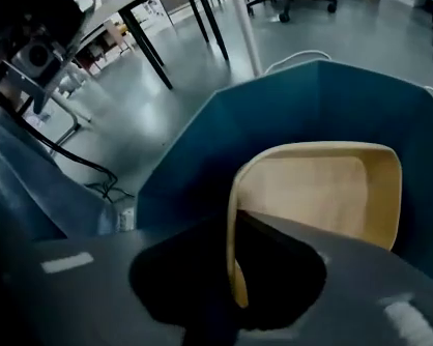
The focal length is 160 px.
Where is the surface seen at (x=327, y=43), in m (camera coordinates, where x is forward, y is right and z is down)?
(0.431, 0.485, -0.548)

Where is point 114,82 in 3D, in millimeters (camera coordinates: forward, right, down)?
(1046, -872, -695)

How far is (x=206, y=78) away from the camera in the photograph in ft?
2.012

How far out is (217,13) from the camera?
3.302 feet

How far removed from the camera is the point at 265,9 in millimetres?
730

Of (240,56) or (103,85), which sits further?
(103,85)

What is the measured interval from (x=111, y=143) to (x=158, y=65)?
429mm

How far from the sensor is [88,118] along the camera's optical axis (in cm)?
93.3

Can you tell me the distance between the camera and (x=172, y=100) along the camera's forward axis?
0.631m

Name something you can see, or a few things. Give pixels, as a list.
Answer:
- dark blue trash bin (336, 103)
- tan container (327, 185)

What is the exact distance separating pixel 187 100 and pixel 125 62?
121.8 cm

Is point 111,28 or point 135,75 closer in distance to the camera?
point 135,75

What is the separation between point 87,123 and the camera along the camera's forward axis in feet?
3.017

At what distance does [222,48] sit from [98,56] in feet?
7.077

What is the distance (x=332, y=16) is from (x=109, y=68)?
210.5 centimetres

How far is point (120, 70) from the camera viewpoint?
113.4cm

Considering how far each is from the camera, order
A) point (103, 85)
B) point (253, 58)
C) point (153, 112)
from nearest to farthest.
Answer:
point (253, 58), point (153, 112), point (103, 85)

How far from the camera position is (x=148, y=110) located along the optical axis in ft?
2.207
